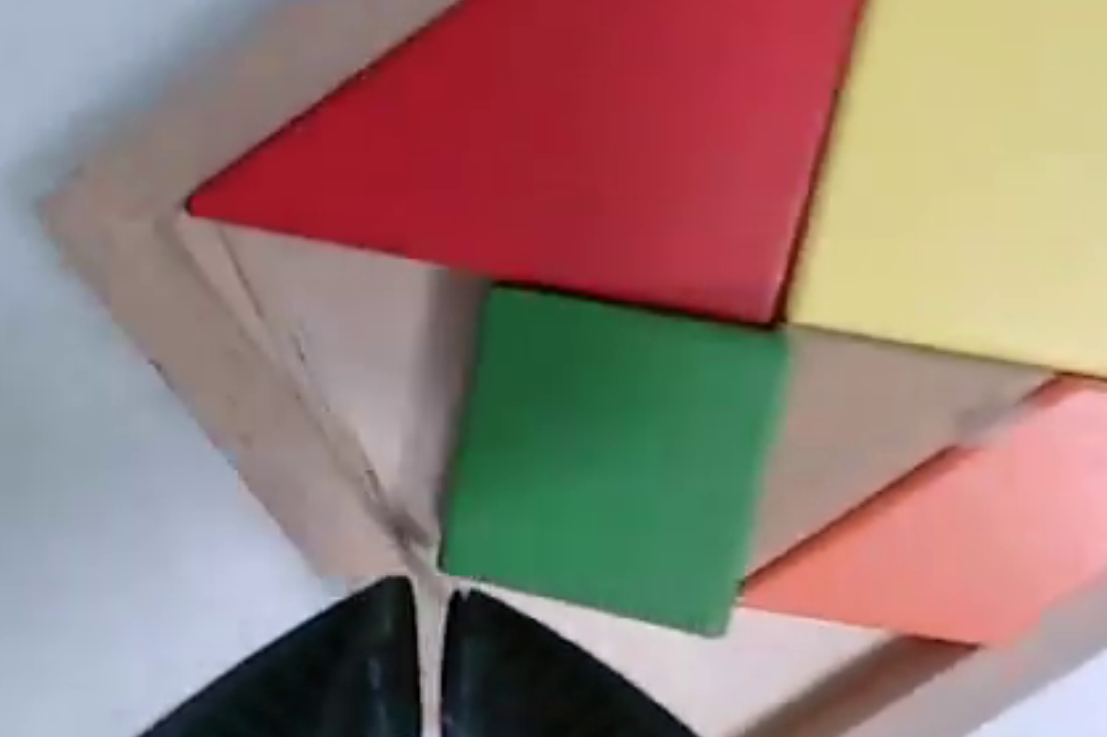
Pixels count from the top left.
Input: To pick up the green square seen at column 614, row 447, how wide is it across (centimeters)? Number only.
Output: 3.7
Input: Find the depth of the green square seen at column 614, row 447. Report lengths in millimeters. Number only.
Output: 145
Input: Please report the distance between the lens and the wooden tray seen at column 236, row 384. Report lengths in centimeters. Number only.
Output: 15.0
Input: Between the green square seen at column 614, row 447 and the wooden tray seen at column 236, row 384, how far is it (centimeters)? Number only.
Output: 4.8
